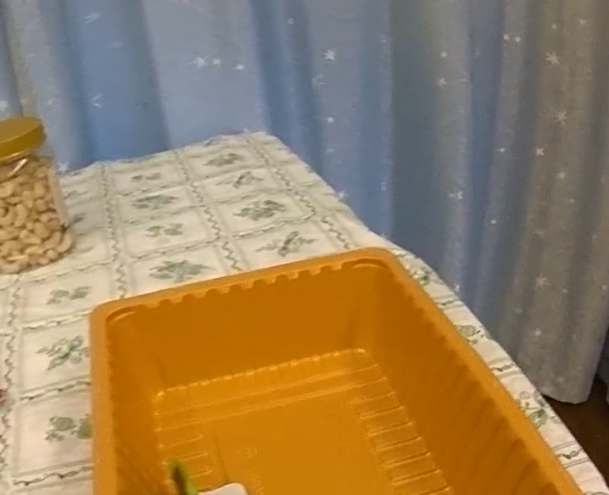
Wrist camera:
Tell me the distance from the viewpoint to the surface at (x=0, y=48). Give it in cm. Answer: 76 centimeters
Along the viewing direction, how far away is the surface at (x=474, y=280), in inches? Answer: 50 inches
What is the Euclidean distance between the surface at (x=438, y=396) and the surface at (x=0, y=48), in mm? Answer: 715 millimeters
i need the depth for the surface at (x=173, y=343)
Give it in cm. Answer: 42 centimeters
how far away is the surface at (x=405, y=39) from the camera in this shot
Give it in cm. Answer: 98 centimeters
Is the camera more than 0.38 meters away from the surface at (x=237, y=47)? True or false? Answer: true
